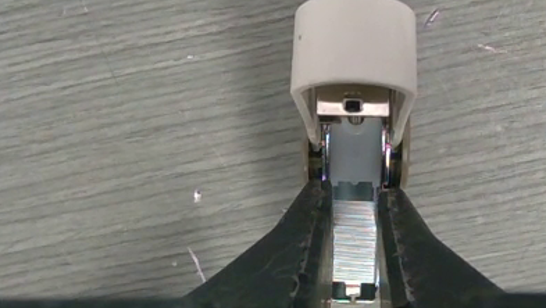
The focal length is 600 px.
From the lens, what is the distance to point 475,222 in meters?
0.17

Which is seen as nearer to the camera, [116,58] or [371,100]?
[371,100]

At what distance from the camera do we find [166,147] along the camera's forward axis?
18.1 cm

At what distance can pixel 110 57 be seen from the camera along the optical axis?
0.17m

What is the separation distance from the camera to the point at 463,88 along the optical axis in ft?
0.53

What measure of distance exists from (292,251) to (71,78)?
0.346 ft

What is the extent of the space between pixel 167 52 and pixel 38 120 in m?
0.04

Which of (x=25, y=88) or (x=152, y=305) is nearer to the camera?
(x=152, y=305)

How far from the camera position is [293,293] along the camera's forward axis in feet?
0.27

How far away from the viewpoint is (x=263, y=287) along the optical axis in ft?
0.28

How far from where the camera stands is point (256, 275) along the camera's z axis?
0.297 ft

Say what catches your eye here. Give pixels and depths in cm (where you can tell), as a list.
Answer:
- ribbed silvery staple strip [353, 239]: 14.9 cm
- tan rounded block [353, 47]

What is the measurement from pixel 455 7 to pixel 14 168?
0.14 metres

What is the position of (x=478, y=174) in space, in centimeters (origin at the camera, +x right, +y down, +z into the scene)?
(6.0, 0.6, 17.0)

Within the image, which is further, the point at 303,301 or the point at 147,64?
the point at 147,64

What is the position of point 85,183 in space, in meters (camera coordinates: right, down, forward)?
(-0.054, 0.009, 0.189)

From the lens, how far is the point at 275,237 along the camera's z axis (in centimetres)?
10.7

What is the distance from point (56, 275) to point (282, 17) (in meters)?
0.11
